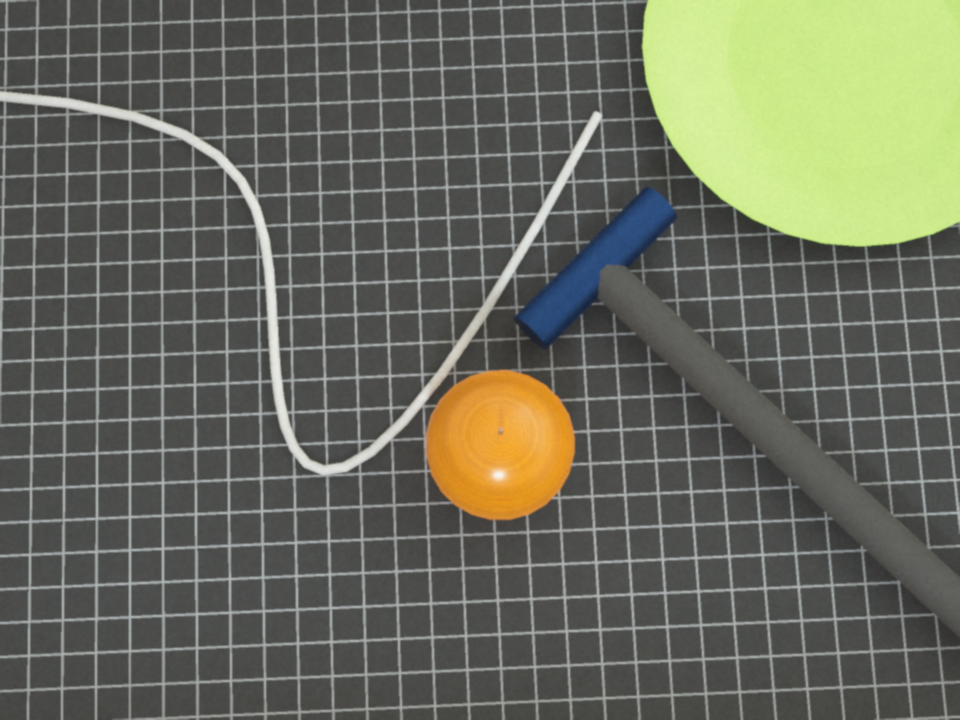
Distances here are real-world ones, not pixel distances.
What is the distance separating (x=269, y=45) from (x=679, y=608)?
0.418 m

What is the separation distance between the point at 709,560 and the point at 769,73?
0.297 meters

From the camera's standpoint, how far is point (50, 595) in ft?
3.130

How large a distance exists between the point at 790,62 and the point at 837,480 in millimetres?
259

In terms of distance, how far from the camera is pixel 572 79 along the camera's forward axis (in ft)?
3.346

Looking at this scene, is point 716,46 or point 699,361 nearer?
point 699,361

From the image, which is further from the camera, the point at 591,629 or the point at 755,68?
the point at 755,68

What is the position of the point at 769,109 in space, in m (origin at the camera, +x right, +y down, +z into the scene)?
(0.174, -0.151, 1.011)

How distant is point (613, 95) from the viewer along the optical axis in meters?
1.018

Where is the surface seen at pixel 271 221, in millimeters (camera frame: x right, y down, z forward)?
(-124, -83, 1002)

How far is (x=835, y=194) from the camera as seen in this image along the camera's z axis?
992 millimetres

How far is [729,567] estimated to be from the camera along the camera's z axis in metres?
0.955

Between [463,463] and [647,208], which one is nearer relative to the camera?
[463,463]

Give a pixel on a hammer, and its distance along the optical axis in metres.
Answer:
(729,393), 0.952 metres

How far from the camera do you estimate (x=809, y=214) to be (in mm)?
985

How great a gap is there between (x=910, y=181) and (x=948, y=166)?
0.024m

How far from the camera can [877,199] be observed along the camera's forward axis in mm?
991

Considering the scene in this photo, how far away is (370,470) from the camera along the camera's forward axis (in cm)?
96.9
